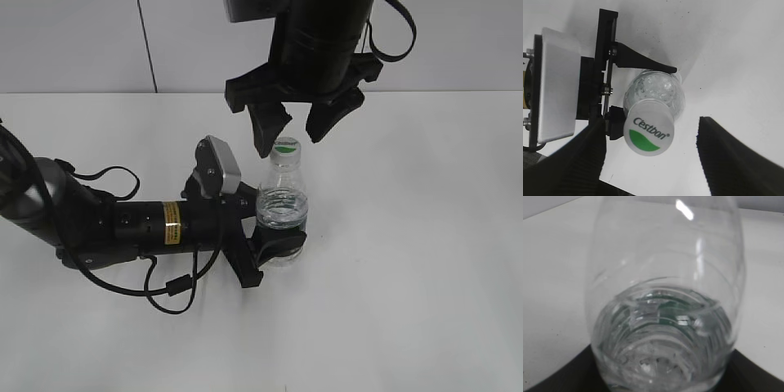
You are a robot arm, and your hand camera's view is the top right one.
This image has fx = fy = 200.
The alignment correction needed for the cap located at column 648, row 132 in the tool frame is 0.2cm left and 0.1cm up.
